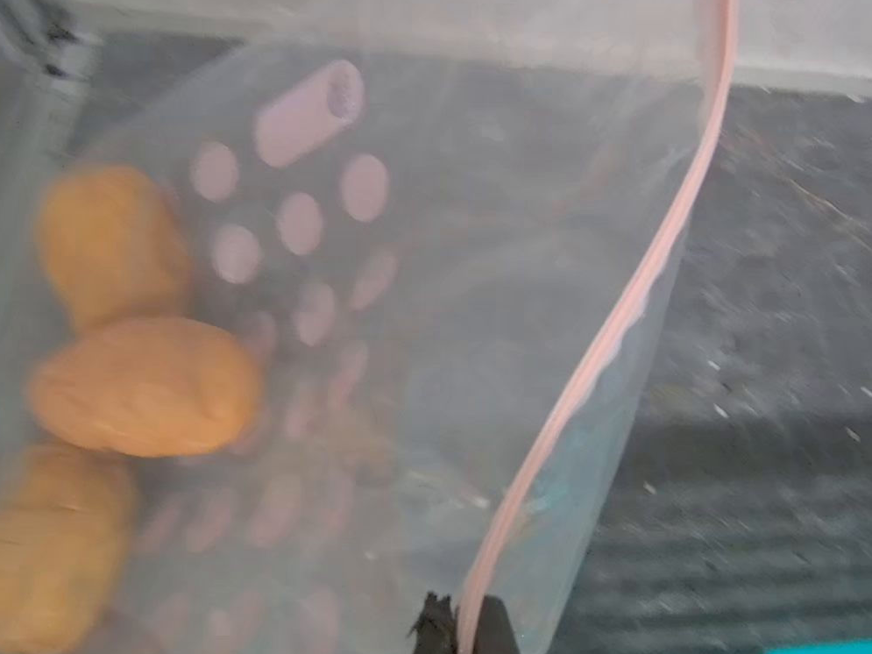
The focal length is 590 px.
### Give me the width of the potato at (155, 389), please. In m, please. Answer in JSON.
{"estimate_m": 0.061}

